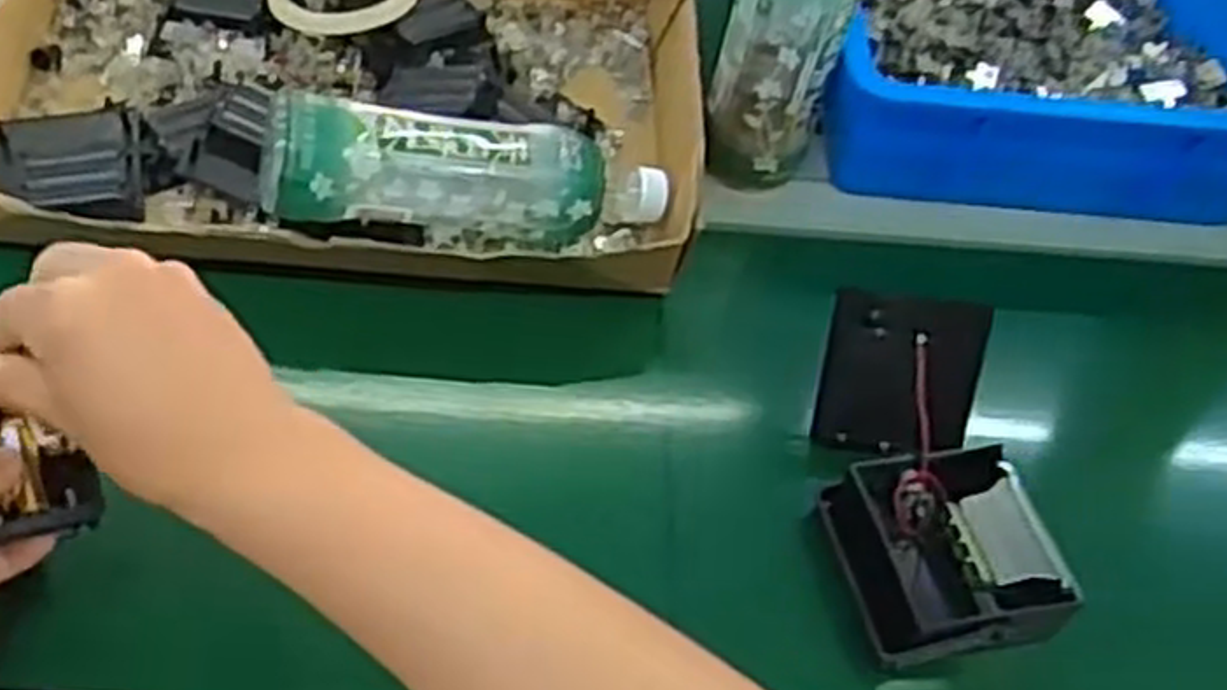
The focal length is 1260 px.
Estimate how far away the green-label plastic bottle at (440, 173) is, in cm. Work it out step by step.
Opposite edges: (261, 155), (669, 199)
True size ~ 21.7 cm
Size in the image = sqrt((669 - 261)**2 + (199 - 155)**2) = 410 px
Depth = focal length * true size / size in the image = 1260 * 21.7 / 410 = 66.7 cm
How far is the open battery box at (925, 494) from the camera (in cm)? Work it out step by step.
Opposite edges: (849, 289), (963, 656)
True size ~ 18.2 cm
Size in the image = sqrt((963 - 849)**2 + (656 - 289)**2) = 384 px
Depth = focal length * true size / size in the image = 1260 * 18.2 / 384 = 59.7 cm
